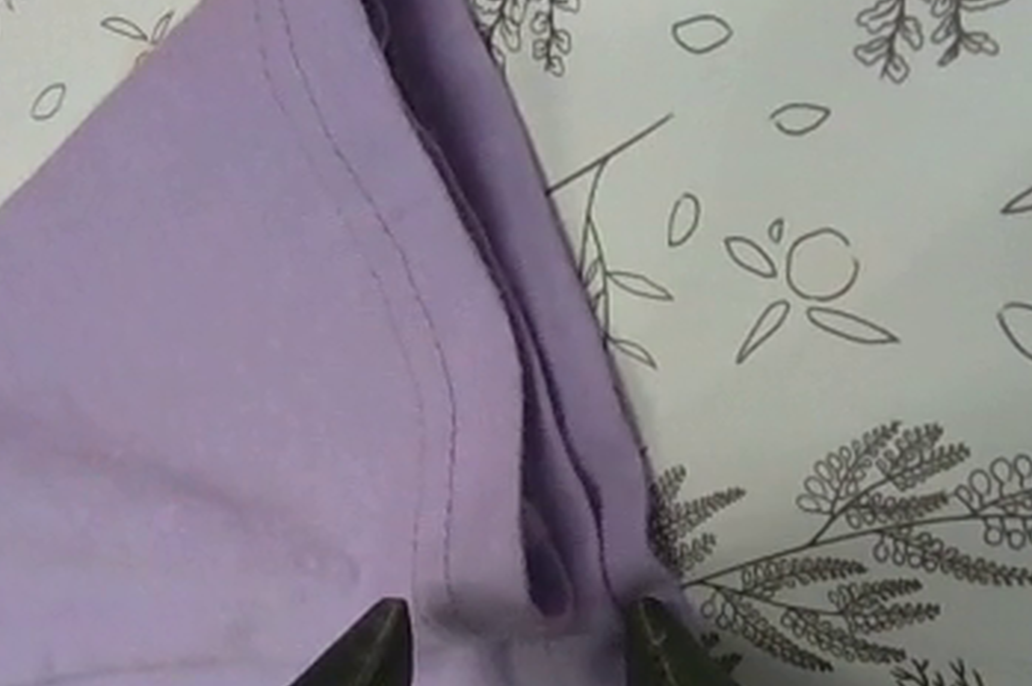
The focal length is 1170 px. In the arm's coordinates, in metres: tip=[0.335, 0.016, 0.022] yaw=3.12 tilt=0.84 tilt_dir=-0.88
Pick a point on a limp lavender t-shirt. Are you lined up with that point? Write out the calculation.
Limp lavender t-shirt: at (261, 374)
Where the gripper would land if lowered vertically: (534, 614)
Offset right in the picture ≈ -0.053 m
Offset up in the picture ≈ 0.026 m
Picture right, in the arm's axes = (cos(yaw), sin(yaw)) = (cos(3.12), sin(3.12)) = (-1.000, 0.022)
Picture up, in the arm's axes = (-sin(yaw), cos(yaw)) = (-0.022, -1.000)
Move = offset right × picture right + offset up × picture up = -0.053 × (-1.000, 0.022) + 0.026 × (-0.022, -1.000) = (0.052, -0.027) m
Goal = tip + move = (0.335, 0.016) + (0.052, -0.027) = (0.387, -0.011) m
Length of the move = √(0.052² + (-0.027)²) = 0.059 m
Lined up (within 0.02 m)? 0.059 ≥ 0.02, so no
